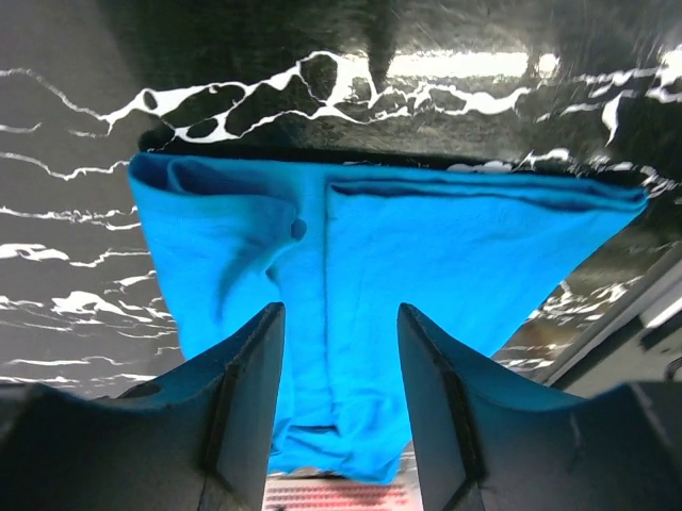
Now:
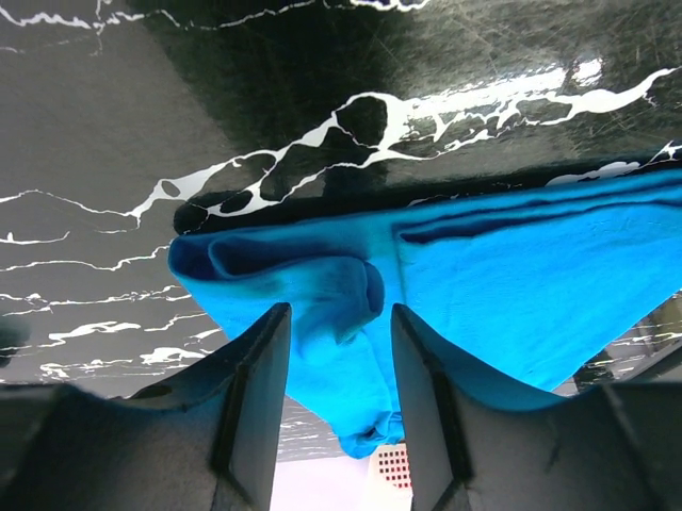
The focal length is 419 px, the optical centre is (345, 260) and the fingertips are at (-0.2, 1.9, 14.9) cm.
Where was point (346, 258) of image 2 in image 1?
[283, 202]
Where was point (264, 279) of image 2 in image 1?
[211, 202]
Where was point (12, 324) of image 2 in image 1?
out of view
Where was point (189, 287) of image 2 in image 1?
[140, 199]
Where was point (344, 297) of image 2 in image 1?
[273, 242]
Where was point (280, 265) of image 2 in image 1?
[227, 194]
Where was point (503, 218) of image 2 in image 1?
[412, 188]
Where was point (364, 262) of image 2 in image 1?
[297, 209]
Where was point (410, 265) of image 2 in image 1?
[335, 221]
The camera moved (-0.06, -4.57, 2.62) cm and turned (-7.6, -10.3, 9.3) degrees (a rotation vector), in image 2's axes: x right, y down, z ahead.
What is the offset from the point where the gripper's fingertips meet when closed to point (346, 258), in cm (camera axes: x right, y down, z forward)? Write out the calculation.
Match in image 1: (283, 202)
Lens distortion: small
Corrected for the turn = (283, 202) rotated by (7.6, 10.3, -9.3) degrees = (345, 150)
Parallax in y = 150 - 258 = -108 px
Pixels from centre = 150 - 260 = -110 px
Depth = (focal length * move down - pixels from centre * move ahead) / parallax = (419 * (-4.57) - (-110) * 2.62) / (-108) = (-1914.83 - (-288.2)) / (-108) = -1626.63 / (-108) = 15.1 cm
Right of the camera = (x - centre x) * depth / focal length = (346 - 345) * 15.1 / 419 = 0.0 cm
Down from the camera = (y - centre y) * depth / focal length = (258 - 260) * 15.1 / 419 = -0.1 cm
Offset = (right, down, depth) - fingertips = (0.0, -0.1, 15.1) - (-0.2, 1.9, 14.9) = (0.2, -2.0, 0.2) cm
Would the fingertips close on that exact spot? no
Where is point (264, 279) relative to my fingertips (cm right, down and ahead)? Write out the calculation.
Match in image 1: (211, 202)
Lens distortion: small
Corrected for the turn = (211, 202) rotated by (7.6, 10.3, -9.3) degrees = (276, 164)
Parallax in y = 164 - 279 = -115 px
Pixels from centre = 164 - 260 = -96 px
Depth = (focal length * move down - pixels from centre * move ahead) / parallax = (419 * (-4.57) - (-96) * 2.62) / (-115) = (-1914.83 - (-251.52)) / (-115) = -1663.31 / (-115) = 14.5 cm
Right of the camera = (x - centre x) * depth / focal length = (264 - 345) * 14.5 / 419 = -2.8 cm
Down from the camera = (y - centre y) * depth / focal length = (279 - 260) * 14.5 / 419 = 0.7 cm
Offset = (right, down, depth) - fingertips = (-2.8, 0.7, 14.5) - (-0.2, 1.9, 14.9) = (-2.6, -1.2, -0.4) cm
Would the fingertips close on that exact spot? maybe
